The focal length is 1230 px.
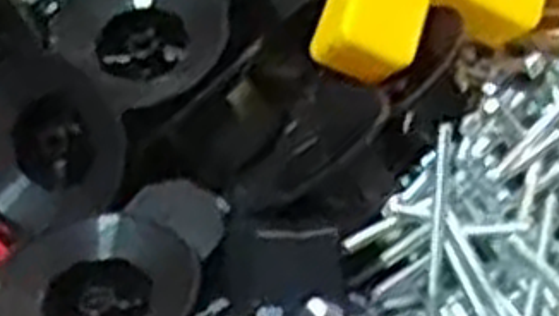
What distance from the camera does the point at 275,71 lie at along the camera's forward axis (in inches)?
14.58

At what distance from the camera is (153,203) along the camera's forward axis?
32.1cm

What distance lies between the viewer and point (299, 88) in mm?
369

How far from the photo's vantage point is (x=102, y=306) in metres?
0.307

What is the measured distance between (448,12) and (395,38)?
19 millimetres

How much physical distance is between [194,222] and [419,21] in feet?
0.278

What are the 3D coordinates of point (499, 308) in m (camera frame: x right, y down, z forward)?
(0.055, 0.038, 0.306)

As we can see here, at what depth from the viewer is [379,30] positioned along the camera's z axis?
0.335 meters

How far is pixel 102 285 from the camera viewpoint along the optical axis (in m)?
0.309

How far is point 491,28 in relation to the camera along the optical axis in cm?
35.3

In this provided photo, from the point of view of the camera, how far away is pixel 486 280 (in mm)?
308

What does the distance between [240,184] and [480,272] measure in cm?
7.3

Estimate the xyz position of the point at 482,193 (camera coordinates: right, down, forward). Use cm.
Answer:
(5.3, 0.9, 31.7)

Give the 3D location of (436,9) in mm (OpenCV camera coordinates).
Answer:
(44, -42, 346)

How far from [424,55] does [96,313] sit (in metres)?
0.114

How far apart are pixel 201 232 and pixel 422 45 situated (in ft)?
0.273

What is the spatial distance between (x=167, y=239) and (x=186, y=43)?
0.068m

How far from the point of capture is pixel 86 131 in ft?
1.125
